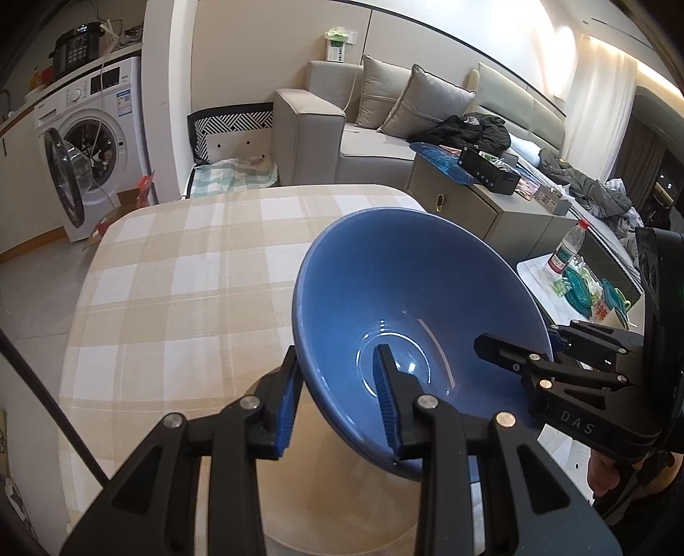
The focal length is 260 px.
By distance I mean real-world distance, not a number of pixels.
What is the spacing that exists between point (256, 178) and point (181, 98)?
672 millimetres

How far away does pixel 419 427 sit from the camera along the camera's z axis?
0.071 metres

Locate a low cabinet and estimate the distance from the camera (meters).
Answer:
(479, 210), 0.643 meters

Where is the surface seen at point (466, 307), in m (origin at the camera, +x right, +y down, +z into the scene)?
(0.100, 0.018, 0.189)

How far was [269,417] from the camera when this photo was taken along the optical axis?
0.072 metres

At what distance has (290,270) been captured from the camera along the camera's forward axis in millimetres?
375

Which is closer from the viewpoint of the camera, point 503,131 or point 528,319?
point 528,319

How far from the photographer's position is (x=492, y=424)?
6.5 centimetres

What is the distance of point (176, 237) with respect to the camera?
15.15 inches

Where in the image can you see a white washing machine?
(92, 146)

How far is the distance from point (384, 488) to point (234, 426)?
223 mm

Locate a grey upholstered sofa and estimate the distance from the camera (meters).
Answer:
(338, 128), 0.864 meters

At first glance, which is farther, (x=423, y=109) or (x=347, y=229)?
(x=423, y=109)

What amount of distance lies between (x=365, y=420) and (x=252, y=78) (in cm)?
171.1

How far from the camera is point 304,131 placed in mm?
830

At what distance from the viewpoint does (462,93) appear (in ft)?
3.531

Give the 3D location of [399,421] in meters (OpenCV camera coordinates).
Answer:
(0.019, 0.043, 0.074)

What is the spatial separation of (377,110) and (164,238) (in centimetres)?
134.6

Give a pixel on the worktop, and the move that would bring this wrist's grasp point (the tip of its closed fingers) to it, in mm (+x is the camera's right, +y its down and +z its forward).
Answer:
(184, 274), offset (-228, -50, 207)

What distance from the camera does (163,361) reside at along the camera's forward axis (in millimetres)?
246

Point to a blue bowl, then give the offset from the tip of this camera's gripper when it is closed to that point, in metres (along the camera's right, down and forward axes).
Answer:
(411, 291), offset (0.055, -0.029, 0.066)
